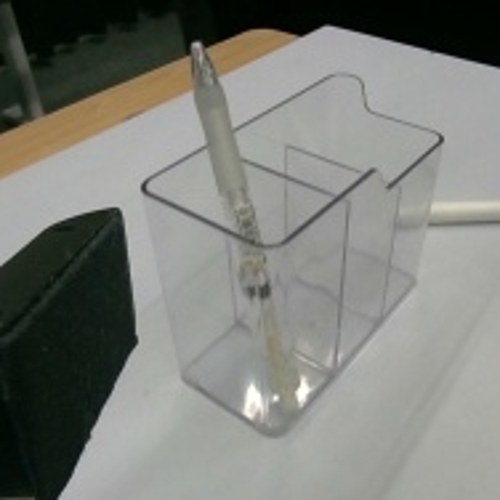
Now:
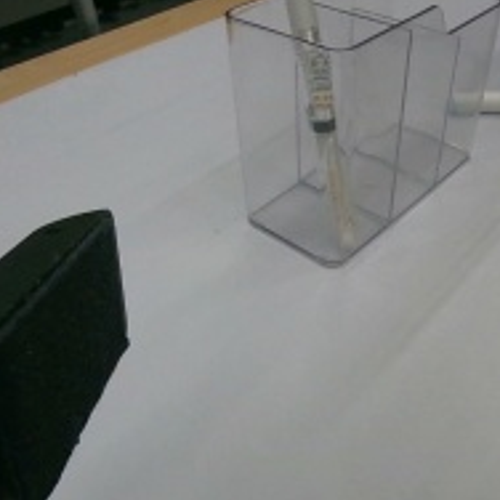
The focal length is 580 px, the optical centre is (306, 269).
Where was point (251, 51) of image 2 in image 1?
[173, 228]
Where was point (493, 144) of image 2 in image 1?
[439, 264]
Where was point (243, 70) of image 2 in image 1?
[166, 243]
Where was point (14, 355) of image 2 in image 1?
on the gripper
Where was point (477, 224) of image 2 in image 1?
[427, 369]
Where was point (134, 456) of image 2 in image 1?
out of view
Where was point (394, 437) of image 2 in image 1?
out of view
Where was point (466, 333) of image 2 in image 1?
out of view
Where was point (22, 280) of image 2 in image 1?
on the gripper
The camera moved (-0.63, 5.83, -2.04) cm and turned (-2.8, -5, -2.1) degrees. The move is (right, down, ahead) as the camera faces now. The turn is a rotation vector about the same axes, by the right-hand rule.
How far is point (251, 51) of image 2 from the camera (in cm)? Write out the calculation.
Same point in image 1: (173, 228)
Lens distortion: small
Without the rotation = (173, 228) rotated by (2.8, 5, 2.1) degrees = (227, 196)
Parallax in y = 196 - 51 = 145 px
Pixels from centre = 196 - 269 = -73 px
Depth = (focal length · move down - pixels from centre · move ahead) / parallax = (580 · 5.83 - (-73) · (-2.04)) / 145 = (3381.4 - 148.92) / 145 = 3232.48 / 145 = 22.3 cm
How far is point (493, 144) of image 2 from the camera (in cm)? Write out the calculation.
Same point in image 1: (439, 264)
Lens distortion: small
Without the rotation = (439, 264) rotated by (2.8, 5, 2.1) degrees = (494, 241)
Parallax in y = 241 - 144 = 97 px
Pixels from centre = 241 - 269 = -28 px
Depth = (focal length · move down - pixels from centre · move ahead) / parallax = (580 · 5.83 - (-28) · (-2.04)) / 97 = (3381.4 - 57.12) / 97 = 3324.28 / 97 = 34.3 cm
